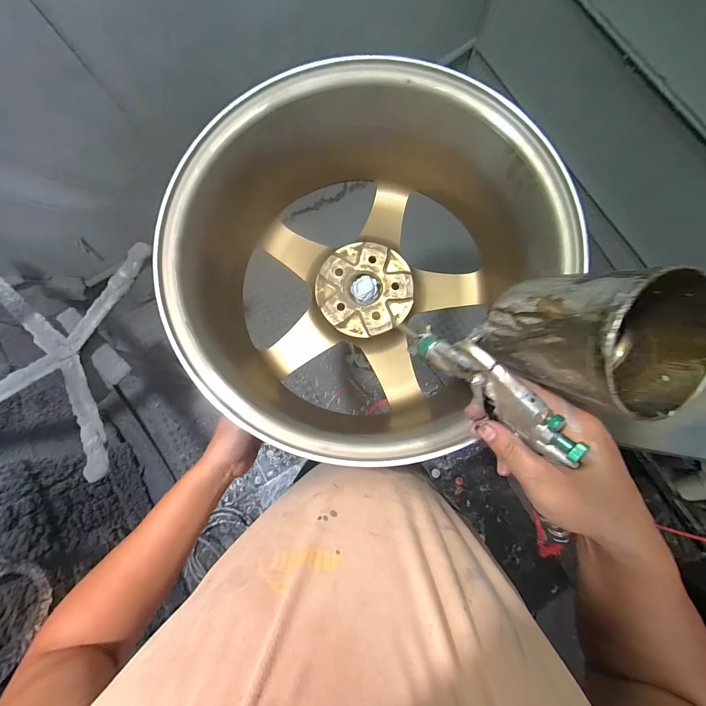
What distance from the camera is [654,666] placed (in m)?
0.256

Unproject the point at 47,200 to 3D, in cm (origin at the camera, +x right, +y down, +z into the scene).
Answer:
(-95.4, -47.8, 98.7)

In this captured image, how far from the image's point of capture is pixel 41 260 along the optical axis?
1.070 metres

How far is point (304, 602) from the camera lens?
0.768 feet

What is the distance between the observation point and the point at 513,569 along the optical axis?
1.363 m

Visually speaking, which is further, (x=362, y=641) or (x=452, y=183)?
(x=452, y=183)

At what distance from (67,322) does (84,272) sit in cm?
40.6

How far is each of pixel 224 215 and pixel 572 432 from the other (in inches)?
19.16

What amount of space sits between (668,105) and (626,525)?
1.209 m

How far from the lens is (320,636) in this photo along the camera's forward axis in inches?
8.42

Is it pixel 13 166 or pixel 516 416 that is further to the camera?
pixel 13 166

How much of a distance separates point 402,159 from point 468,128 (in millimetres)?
111

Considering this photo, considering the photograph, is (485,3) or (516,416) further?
(485,3)

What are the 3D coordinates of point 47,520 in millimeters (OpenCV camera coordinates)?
(-880, 481, 909)

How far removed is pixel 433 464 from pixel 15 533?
4.452 ft

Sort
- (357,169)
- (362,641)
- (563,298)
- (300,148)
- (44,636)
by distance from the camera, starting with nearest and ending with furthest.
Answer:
(563,298) → (362,641) → (44,636) → (300,148) → (357,169)

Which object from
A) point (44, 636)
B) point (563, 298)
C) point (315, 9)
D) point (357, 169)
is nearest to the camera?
point (563, 298)

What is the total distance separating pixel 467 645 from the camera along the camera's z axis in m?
0.220

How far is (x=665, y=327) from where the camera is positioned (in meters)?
0.182

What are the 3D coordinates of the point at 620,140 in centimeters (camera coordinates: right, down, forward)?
(84.3, -66.8, 99.7)

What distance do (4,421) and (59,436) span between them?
0.586ft

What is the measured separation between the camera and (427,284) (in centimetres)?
61.3

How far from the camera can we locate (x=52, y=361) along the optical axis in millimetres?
801
